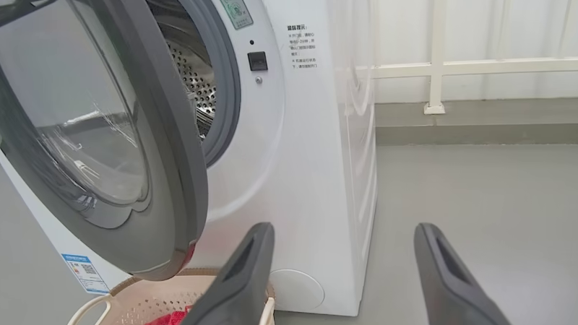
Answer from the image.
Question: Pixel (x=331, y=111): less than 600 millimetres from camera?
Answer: Yep

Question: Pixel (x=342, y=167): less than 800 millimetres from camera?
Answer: Yep

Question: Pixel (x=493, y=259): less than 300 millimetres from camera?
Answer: Nope

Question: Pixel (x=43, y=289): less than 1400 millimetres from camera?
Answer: Yep

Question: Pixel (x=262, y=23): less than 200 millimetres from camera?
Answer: Nope

